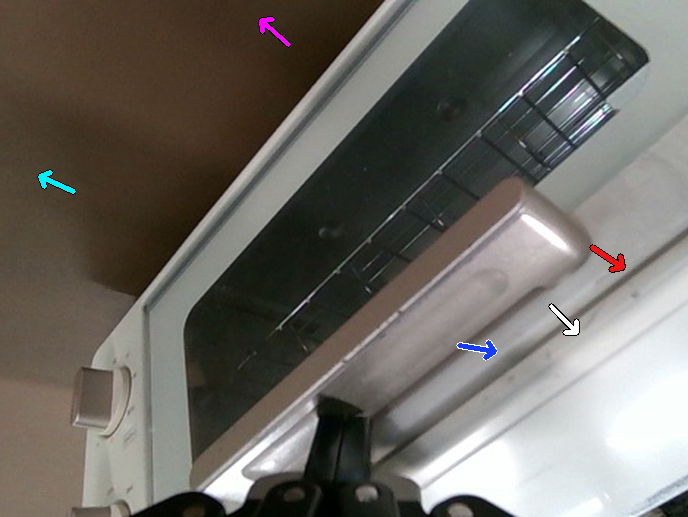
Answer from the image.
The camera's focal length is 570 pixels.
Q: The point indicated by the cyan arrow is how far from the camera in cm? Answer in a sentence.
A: The camera sees the point indicated by the cyan arrow at a depth of 29.6cm.
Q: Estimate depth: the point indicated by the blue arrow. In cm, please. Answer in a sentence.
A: In camera coordinates, the point indicated by the blue arrow has a depth of 14.2cm.
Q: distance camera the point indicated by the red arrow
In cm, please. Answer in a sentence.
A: Relative to the camera, the point indicated by the red arrow sits at a depth of 12.6cm.
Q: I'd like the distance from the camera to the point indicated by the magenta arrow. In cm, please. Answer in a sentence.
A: The point indicated by the magenta arrow has a depth from the camera of 26.5cm.
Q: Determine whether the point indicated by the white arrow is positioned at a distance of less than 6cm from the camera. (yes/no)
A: no
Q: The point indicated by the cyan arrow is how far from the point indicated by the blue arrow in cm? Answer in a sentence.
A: The direct distance between the point indicated by the blue arrow and the point indicated by the cyan arrow works out to 25.4cm.
